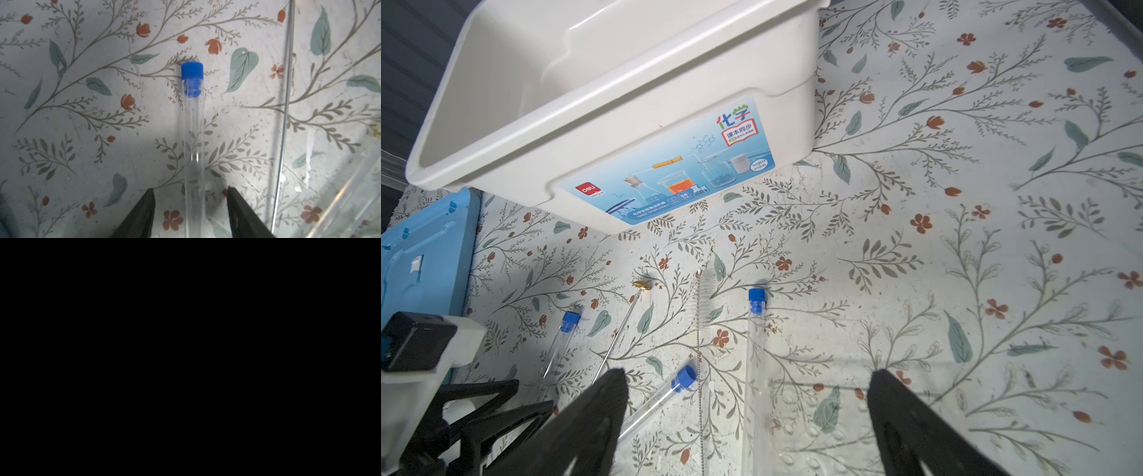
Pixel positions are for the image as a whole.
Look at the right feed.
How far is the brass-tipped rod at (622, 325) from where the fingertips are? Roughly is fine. around 0.24 m
